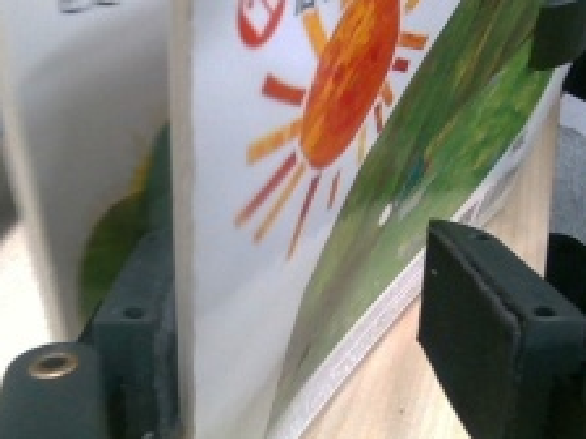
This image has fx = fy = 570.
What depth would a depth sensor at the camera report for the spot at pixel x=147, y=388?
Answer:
Relative to the camera, the spot at pixel x=147, y=388 sits at a depth of 67 millimetres.
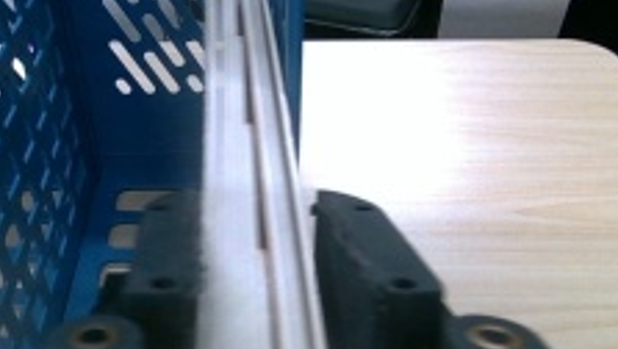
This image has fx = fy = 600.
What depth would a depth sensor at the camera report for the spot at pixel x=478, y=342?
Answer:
Relative to the camera, the spot at pixel x=478, y=342 sits at a depth of 74 millimetres.
